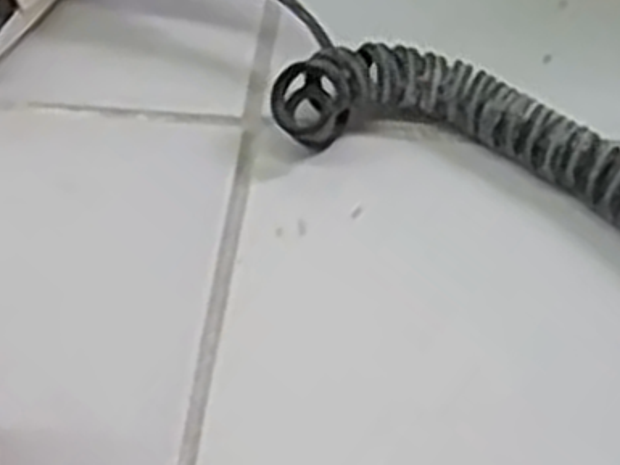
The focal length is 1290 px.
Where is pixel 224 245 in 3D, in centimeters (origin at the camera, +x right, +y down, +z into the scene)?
(-2.1, 0.3, 31.9)

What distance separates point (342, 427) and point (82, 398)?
5.9cm

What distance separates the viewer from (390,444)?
0.288m

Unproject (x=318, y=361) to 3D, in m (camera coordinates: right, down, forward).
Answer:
(0.002, 0.029, 0.301)

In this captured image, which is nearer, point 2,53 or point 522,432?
point 522,432

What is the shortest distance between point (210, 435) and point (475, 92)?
10.6cm

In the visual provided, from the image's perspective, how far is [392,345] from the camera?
0.302 metres

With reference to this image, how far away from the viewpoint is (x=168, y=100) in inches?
13.60

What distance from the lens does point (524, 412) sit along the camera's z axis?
0.290m

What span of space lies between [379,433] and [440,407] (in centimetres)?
1.5

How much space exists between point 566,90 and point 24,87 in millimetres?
145

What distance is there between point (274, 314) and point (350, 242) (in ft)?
0.088

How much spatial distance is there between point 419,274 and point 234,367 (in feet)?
0.162

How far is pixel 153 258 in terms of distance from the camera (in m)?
0.318

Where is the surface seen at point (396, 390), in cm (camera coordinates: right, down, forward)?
(2.0, 3.5, 29.6)

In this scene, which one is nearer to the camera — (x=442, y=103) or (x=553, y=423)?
(x=553, y=423)

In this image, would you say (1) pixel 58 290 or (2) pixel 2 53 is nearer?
(1) pixel 58 290

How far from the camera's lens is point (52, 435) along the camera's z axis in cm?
29.3

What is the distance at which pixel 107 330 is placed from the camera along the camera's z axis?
0.309m

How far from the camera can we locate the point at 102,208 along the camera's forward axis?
32.7cm

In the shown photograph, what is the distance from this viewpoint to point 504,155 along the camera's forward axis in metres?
0.322
